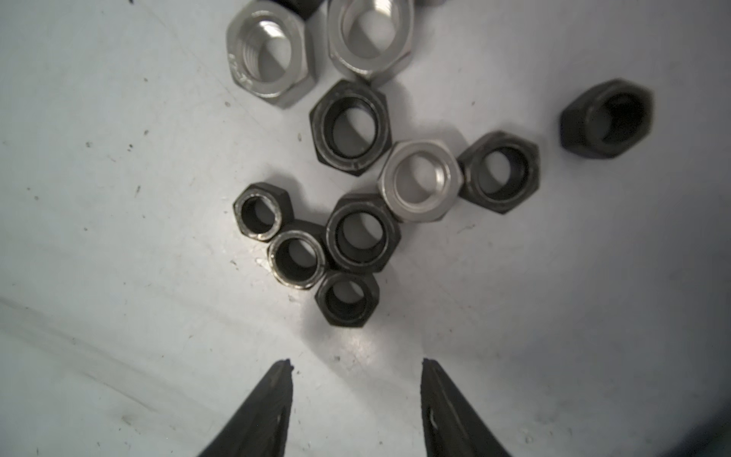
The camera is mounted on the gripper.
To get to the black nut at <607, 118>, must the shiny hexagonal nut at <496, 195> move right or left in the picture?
right
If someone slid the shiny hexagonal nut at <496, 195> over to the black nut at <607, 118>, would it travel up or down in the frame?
up
